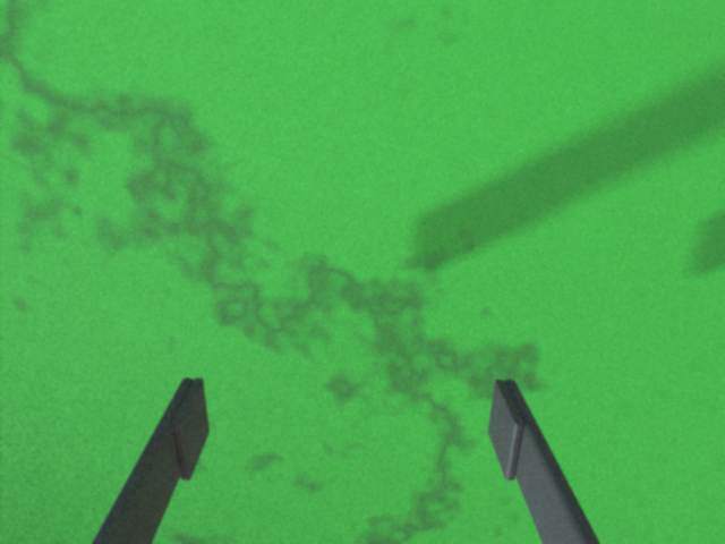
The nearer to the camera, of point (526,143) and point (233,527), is point (526,143).
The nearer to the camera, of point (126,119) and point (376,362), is point (126,119).
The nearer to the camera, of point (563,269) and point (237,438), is point (563,269).
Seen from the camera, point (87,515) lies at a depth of 18.7 cm.
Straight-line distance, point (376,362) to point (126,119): 10.3 cm.
